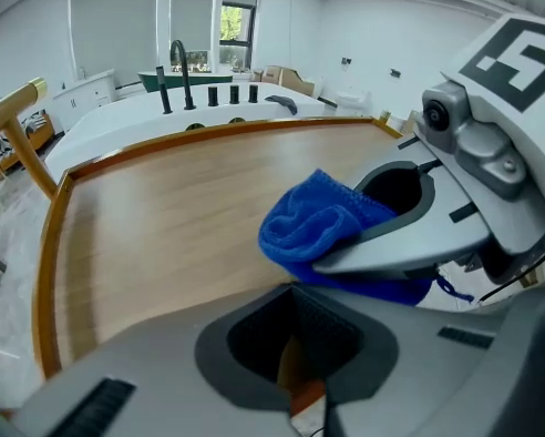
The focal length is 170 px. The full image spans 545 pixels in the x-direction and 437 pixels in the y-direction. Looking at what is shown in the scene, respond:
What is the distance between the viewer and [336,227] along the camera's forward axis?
86mm

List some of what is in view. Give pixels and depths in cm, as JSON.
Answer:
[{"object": "white counter", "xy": [156, 115], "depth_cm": 55.6}, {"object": "tall black faucet", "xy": [186, 88], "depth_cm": 53.9}]

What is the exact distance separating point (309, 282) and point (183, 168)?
0.597 ft

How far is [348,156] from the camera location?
9.42 inches

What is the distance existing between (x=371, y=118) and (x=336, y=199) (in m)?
0.438

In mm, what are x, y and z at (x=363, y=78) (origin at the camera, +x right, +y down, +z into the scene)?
(1751, -2736, 2336)

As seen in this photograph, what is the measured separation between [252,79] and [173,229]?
4.079m

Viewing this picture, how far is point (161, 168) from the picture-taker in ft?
0.589

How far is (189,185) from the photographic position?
16.9cm

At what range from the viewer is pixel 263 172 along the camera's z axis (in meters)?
0.193

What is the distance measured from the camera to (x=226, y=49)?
8.221 feet

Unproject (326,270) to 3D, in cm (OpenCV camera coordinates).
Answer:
(3.2, 3.2, 9.7)

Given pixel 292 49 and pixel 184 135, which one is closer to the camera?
pixel 184 135

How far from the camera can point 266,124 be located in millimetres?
250

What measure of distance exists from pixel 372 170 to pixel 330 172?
10.8 centimetres

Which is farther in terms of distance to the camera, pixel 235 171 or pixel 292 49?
pixel 292 49

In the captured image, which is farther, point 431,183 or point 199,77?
point 199,77

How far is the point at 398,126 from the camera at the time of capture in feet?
5.685
